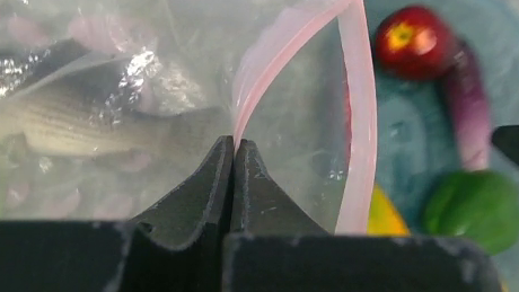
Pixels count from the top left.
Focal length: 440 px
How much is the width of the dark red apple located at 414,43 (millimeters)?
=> 76mm.
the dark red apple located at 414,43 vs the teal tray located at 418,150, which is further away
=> The teal tray.
